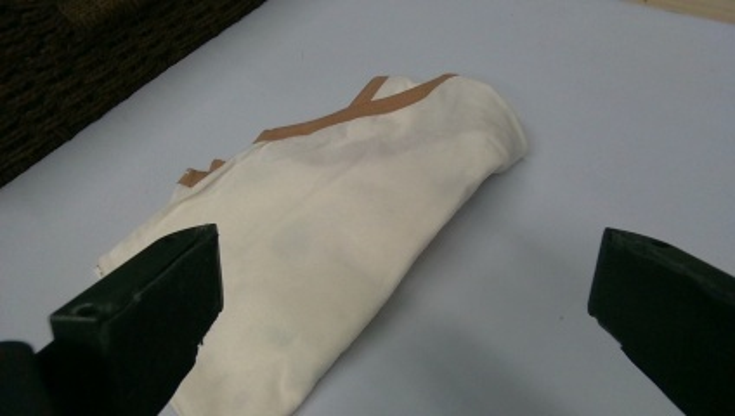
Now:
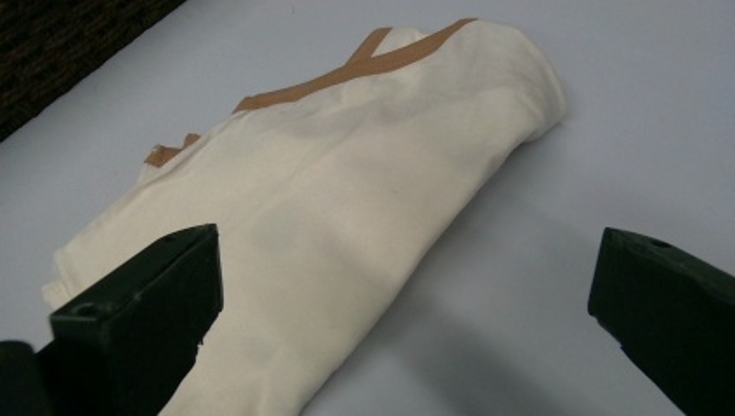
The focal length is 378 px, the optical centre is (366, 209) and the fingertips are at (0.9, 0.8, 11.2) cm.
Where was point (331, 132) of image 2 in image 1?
[339, 162]
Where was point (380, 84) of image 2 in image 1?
[379, 123]
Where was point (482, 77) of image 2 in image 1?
[461, 121]
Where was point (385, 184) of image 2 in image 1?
[383, 205]
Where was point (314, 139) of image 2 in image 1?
[324, 167]
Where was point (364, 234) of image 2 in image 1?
[366, 244]
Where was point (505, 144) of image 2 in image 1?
[478, 175]
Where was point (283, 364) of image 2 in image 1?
[301, 347]
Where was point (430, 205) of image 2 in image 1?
[419, 221]
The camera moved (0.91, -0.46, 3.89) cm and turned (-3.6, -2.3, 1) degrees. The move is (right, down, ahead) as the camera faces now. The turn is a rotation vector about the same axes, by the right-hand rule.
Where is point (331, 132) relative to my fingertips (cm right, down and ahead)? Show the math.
Same point in image 1: (339, 162)
Lens distortion: small
Without the rotation = (339, 162) rotated by (3.6, 2.3, -1) degrees = (353, 138)
Shift in x = 353 - 331 = 22 px
Pixels from centre = 353 - 366 = -13 px
Depth = (focal length * move right - pixels from centre * move ahead) / shift = (378 * 0.91 - (-13) * 3.89) / 22 = (343.98 - (-50.57)) / 22 = 394.55 / 22 = 17.9 cm
Right of the camera = (x - centre x) * depth / focal length = (331 - 366) * 17.9 / 378 = -1.7 cm
Down from the camera = (y - centre y) * depth / focal length = (132 - 209) * 17.9 / 378 = -3.6 cm
Offset = (right, down, depth) - fingertips = (-1.7, -3.6, 17.9) - (0.9, 0.8, 11.2) = (-2.6, -4.4, 6.7) cm
Between the fingers? no
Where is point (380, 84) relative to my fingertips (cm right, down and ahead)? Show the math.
Same point in image 1: (379, 123)
Lens distortion: small
Without the rotation = (379, 123) rotated by (3.6, 2.3, -1) degrees = (393, 97)
Shift in x = 393 - 380 = 13 px
Pixels from centre = 393 - 366 = 27 px
Depth = (focal length * move right - pixels from centre * move ahead) / shift = (378 * 0.91 - 27 * 3.89) / 13 = (343.98 - 105.03) / 13 = 238.95 / 13 = 18.4 cm
Right of the camera = (x - centre x) * depth / focal length = (380 - 366) * 18.4 / 378 = 0.7 cm
Down from the camera = (y - centre y) * depth / focal length = (84 - 209) * 18.4 / 378 = -6.1 cm
Offset = (right, down, depth) - fingertips = (0.7, -6.1, 18.4) - (0.9, 0.8, 11.2) = (-0.2, -6.9, 7.2) cm
Between the fingers? no
